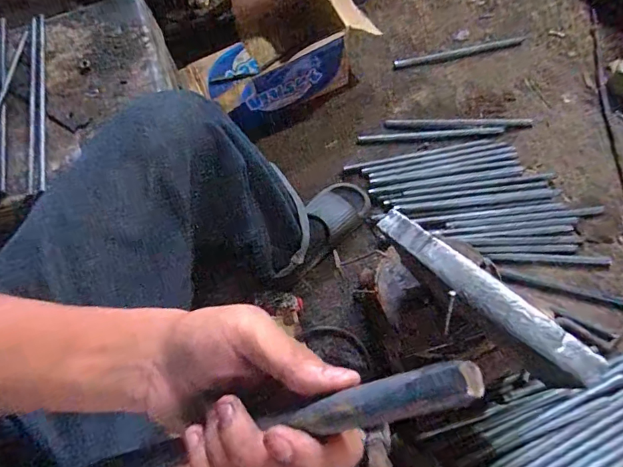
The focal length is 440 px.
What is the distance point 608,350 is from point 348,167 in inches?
24.14

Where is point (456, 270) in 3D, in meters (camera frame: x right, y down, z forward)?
(0.181, 0.046, 0.551)

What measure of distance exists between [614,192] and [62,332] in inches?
41.31

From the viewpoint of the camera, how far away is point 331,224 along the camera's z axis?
89.2 cm

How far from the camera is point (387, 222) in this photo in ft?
1.93

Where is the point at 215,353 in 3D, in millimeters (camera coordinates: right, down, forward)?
(-46, 58, 212)

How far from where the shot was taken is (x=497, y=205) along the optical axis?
3.015ft

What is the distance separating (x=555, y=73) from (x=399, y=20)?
401mm

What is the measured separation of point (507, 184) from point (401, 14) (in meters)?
0.52

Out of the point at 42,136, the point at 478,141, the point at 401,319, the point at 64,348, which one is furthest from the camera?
the point at 478,141

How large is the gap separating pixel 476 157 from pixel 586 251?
0.954ft

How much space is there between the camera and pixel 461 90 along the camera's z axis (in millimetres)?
1055

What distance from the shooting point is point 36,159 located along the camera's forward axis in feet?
1.97

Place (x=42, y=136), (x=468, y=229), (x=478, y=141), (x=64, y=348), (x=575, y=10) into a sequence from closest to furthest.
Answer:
(x=64, y=348)
(x=42, y=136)
(x=468, y=229)
(x=478, y=141)
(x=575, y=10)

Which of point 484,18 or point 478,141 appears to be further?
point 484,18

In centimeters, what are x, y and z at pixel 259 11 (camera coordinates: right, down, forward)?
(-12.5, -53.1, 105.2)

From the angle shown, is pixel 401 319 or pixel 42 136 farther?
pixel 401 319

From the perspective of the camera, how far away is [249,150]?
557mm

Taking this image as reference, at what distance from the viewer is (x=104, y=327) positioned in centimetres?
26.6

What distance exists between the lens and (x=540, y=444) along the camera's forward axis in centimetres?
74.4

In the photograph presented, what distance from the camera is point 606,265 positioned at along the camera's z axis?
88.5 centimetres

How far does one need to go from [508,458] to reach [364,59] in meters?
0.87

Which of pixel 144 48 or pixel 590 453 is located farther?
pixel 590 453
